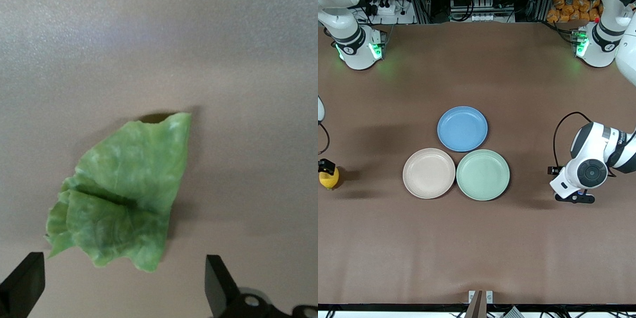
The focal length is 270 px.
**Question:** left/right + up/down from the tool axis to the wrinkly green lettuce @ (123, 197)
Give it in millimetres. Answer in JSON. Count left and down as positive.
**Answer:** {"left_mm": 2, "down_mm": -41}

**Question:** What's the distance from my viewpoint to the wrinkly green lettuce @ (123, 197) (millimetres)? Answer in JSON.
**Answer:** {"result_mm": 169}

